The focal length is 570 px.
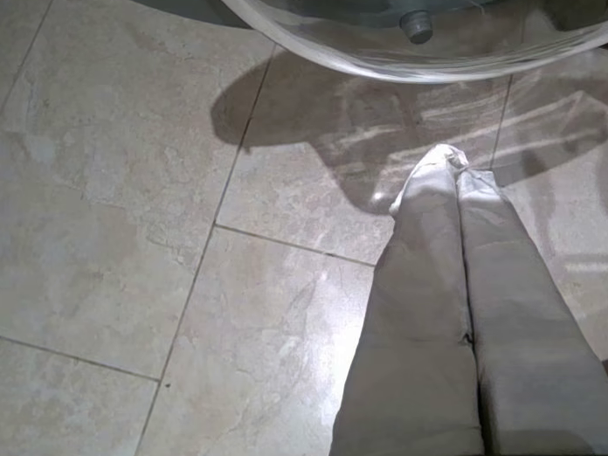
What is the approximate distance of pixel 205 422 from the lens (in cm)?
77.0

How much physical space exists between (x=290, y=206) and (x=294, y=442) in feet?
1.015

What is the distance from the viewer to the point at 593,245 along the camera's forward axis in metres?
0.721

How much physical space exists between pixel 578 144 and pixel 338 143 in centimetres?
34.2

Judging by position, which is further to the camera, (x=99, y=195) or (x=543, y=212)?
(x=99, y=195)

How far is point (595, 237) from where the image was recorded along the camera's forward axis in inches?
28.46

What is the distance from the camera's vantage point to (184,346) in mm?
795

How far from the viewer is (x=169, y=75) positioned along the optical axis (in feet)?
2.907

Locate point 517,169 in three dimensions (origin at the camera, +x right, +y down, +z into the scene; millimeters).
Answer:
(297, -82, 762)

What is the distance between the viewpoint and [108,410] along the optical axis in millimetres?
797

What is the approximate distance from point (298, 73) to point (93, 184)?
0.330 metres

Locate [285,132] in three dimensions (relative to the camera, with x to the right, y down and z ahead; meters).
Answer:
(-0.025, -0.139, 0.836)

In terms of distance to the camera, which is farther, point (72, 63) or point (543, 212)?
point (72, 63)

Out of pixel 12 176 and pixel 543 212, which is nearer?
pixel 543 212

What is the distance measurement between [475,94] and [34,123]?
25.35 inches

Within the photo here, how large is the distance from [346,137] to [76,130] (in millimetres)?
393

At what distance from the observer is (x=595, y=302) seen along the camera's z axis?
2.313ft

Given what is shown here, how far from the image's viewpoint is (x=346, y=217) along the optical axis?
792mm

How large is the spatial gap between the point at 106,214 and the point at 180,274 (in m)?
0.140

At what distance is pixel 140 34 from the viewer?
910 mm

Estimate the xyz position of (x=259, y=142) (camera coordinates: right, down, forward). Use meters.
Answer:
(-0.062, -0.123, 0.839)
